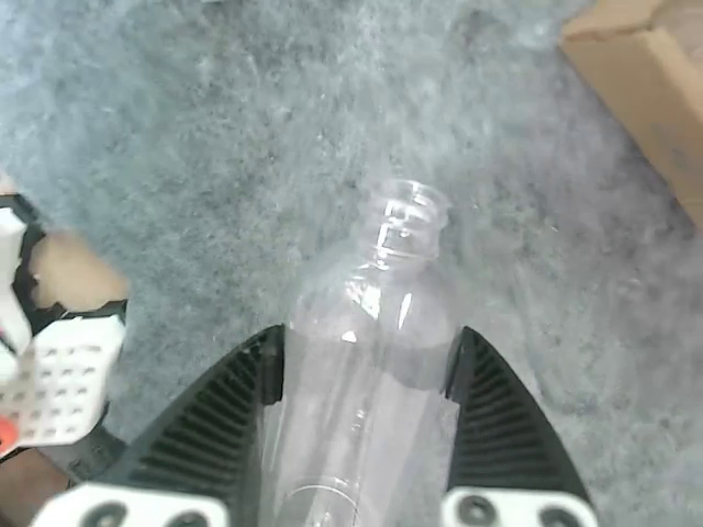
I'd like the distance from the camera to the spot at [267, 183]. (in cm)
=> The camera is 18.3 cm from the spot at [267, 183].
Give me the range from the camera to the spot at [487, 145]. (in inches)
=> 7.0 in, roughly.
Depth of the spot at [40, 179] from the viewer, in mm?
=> It's 179 mm away.
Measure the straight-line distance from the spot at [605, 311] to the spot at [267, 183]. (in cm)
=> Best guess: 14.5 cm.
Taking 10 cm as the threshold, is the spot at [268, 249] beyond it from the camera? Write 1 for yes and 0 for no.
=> 1
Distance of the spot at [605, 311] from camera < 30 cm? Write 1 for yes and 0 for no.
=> 1
